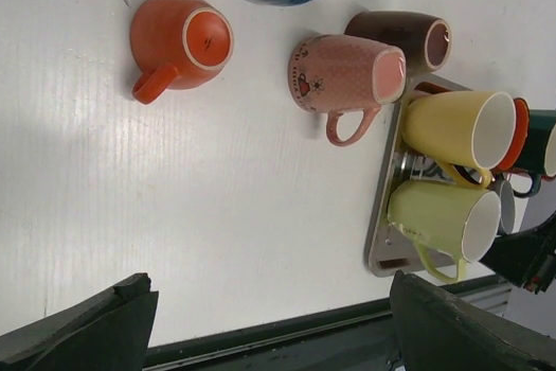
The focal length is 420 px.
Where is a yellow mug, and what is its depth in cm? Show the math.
Position in the image: (448, 218)
Opposite edges: (391, 223), (493, 241)
Size in the image = sqrt((493 - 391)^2 + (241 - 223)^2) = 104 px
Real size: about 11.8 cm
Depth = focal length * real size / size in the image = 420 * 11.8 / 104 = 47.7 cm
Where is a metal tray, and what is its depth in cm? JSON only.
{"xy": [389, 250], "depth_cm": 55.2}
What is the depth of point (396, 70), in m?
0.335
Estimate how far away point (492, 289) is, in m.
0.849
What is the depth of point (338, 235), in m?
0.484
